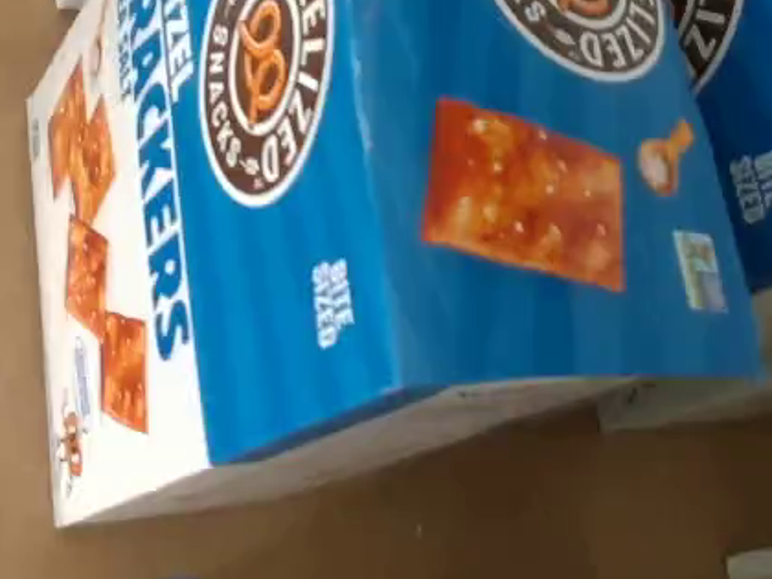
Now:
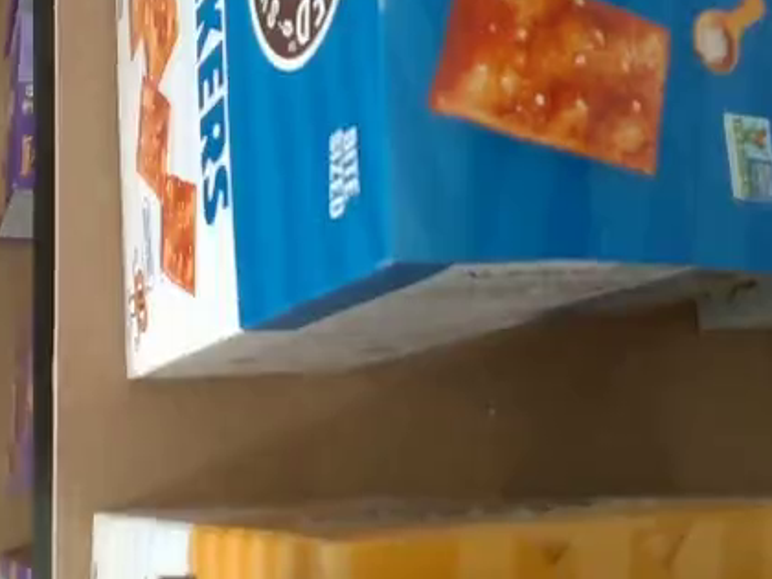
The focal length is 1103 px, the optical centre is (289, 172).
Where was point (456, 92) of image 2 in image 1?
[445, 223]
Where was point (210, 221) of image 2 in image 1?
[165, 357]
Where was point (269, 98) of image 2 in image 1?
[234, 233]
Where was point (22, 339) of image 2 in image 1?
out of view
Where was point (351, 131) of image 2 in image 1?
[340, 263]
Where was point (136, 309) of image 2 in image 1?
[68, 453]
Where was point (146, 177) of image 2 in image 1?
[78, 315]
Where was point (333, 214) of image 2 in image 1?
[323, 343]
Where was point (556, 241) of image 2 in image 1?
[546, 359]
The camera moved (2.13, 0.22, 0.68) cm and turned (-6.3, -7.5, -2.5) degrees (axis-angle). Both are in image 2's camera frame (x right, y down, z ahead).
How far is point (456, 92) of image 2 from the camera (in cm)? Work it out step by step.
In image 1: (445, 223)
Lens distortion: small
Without the rotation = (445, 223) rotated by (6.3, 7.5, 2.5) degrees = (596, 111)
Parallax in x = 596 - 456 = 140 px
Pixels from centre = 596 - 289 = 307 px
Depth = (focal length × move right - pixels from centre × move ahead) / parallax = (1103 × 2.13 - 307 × 0.68) / 140 = (2349.39 - 208.76) / 140 = 2140.63 / 140 = 15.3 cm
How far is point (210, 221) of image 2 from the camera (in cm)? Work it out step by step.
In image 1: (165, 357)
Lens distortion: small
Without the rotation = (165, 357) rotated by (6.3, 7.5, 2.5) degrees = (305, 231)
Parallax in x = 305 - 210 = 95 px
Pixels from centre = 305 - 289 = 16 px
Depth = (focal length × move right - pixels from centre × move ahead) / parallax = (1103 × 2.13 - 16 × 0.68) / 95 = (2349.39 - 10.88) / 95 = 2338.51 / 95 = 24.6 cm
